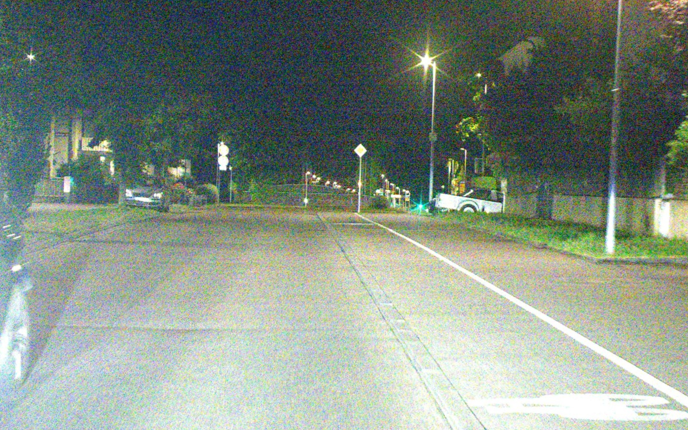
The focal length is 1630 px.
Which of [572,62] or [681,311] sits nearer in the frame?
[681,311]

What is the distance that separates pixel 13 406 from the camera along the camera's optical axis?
10398 millimetres

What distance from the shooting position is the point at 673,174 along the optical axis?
110 feet

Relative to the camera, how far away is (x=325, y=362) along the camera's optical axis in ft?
42.7

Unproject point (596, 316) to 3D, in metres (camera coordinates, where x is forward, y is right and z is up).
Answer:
(16.96, 2.62, -1.04)

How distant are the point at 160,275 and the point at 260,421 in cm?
1356

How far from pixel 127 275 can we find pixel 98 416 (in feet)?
43.6

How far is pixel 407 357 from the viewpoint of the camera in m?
13.4

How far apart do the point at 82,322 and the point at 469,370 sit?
514 centimetres

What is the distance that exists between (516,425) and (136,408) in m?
2.50

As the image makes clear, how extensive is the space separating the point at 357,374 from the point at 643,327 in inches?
173

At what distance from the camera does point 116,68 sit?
54.8 meters

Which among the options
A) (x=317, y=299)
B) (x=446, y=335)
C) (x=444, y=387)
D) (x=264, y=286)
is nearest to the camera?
(x=444, y=387)

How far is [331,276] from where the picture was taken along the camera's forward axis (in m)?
23.4

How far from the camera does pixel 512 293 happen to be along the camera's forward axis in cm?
1986

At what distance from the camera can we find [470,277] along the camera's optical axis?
23.0 metres

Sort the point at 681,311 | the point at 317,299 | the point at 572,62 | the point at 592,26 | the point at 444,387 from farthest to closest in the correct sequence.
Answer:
the point at 592,26 > the point at 572,62 > the point at 317,299 > the point at 681,311 > the point at 444,387

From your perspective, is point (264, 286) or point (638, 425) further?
point (264, 286)

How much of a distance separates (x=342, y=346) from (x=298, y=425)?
4.49 metres

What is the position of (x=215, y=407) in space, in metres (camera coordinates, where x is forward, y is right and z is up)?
(10.45, -0.82, -1.23)

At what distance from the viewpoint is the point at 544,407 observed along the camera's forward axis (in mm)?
10322

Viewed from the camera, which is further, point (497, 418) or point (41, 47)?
point (41, 47)

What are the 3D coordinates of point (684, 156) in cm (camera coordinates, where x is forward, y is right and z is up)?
(2800, 585, 100)
